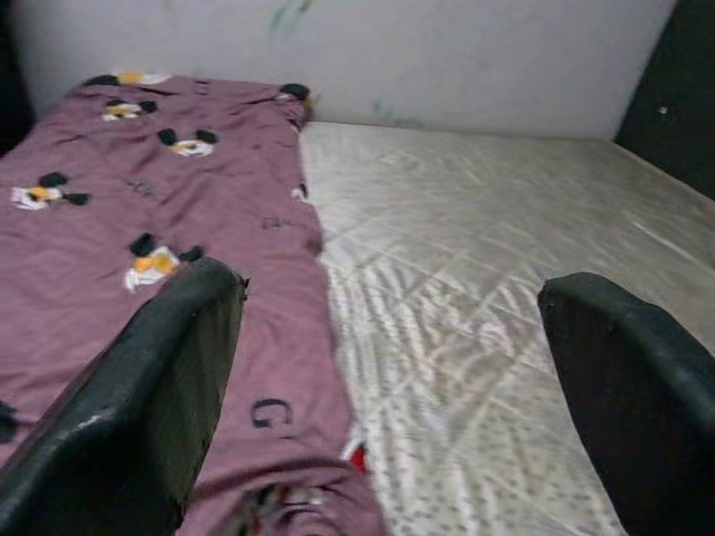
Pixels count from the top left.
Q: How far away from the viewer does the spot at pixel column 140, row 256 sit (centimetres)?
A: Estimated at 68.9 cm.
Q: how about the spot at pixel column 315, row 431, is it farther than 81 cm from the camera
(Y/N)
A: N
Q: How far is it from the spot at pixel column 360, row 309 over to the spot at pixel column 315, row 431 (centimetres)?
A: Looks like 23.9 cm.
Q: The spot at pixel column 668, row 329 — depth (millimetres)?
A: About 71 mm from the camera.
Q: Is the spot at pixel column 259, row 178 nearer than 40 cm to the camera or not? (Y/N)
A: N
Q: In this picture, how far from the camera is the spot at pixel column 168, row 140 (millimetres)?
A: Estimated at 1010 mm.
